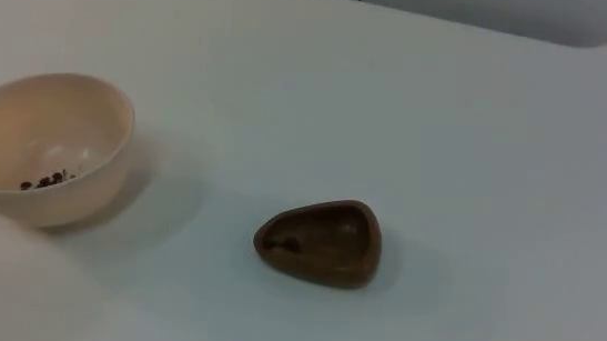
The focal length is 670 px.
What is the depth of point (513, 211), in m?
0.543
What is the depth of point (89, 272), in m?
0.520
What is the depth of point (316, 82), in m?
0.674
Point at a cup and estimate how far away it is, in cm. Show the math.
Pixel: (320, 242)
Edges: (253, 244), (381, 244)
Apparent size = 381 - 253 = 128 px
Real size: about 9.5 cm
Distance from the camera = focal length * real size / apparent size = 670 * 9.5 / 128 = 49.7 cm
